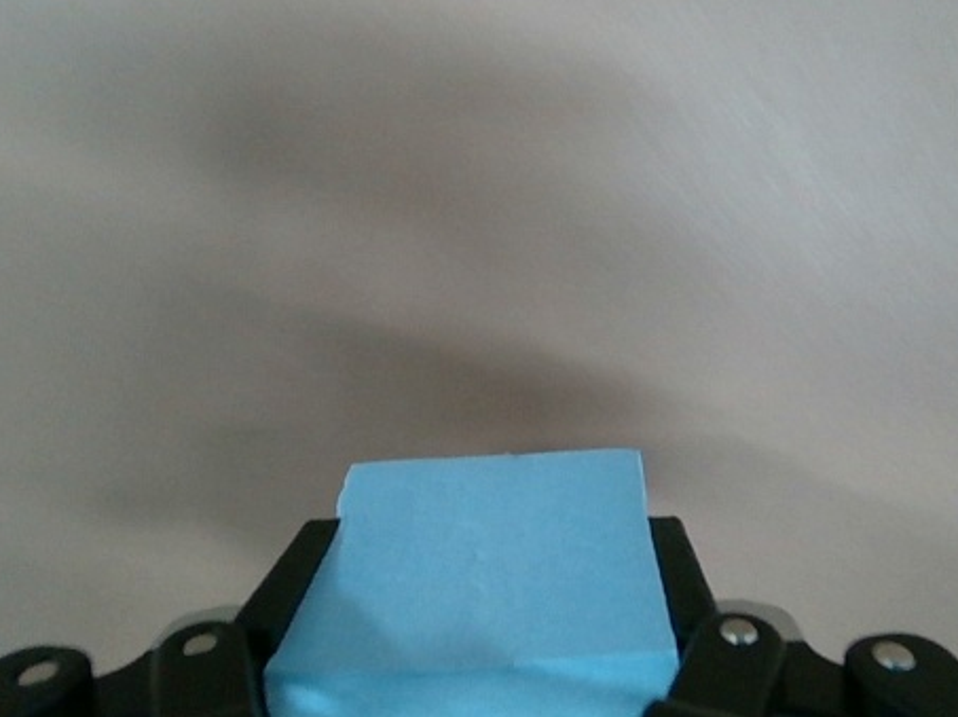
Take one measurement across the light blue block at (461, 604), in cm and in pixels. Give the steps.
Actual size ≈ 5.5 cm
Edge pixels: (303, 604), (665, 604)
Size in pixels = 665 - 303 = 362 px
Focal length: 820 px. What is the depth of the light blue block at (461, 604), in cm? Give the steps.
Depth = focal length × actual size / size in pixels = 820 × 5.5 / 362 = 12.5 cm
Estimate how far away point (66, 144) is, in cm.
19.4
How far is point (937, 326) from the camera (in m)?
0.200
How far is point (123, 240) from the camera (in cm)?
19.8
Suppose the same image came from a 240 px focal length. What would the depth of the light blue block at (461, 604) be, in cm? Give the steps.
Depth = focal length × actual size / size in pixels = 240 × 5.5 / 362 = 3.6 cm
